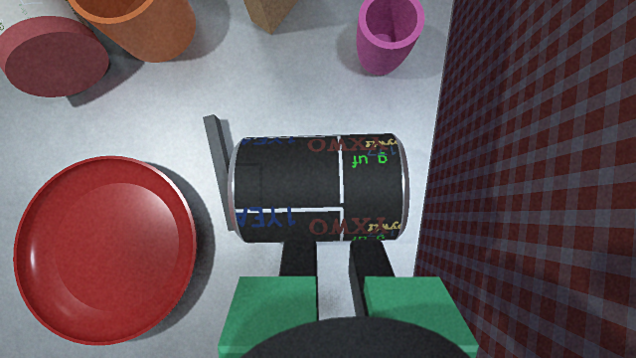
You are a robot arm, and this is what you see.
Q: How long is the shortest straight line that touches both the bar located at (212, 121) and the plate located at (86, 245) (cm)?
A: 2.3
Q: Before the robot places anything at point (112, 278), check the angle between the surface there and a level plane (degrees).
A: 0
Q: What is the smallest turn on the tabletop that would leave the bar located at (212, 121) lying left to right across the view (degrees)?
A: 75
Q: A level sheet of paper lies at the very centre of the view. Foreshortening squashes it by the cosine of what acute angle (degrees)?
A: 7
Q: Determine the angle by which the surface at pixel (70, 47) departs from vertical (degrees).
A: 0
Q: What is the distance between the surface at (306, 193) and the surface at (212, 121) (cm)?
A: 11.8
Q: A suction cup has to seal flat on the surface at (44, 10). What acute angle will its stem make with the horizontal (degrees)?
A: 48
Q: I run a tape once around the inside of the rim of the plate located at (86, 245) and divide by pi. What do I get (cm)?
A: 13.8
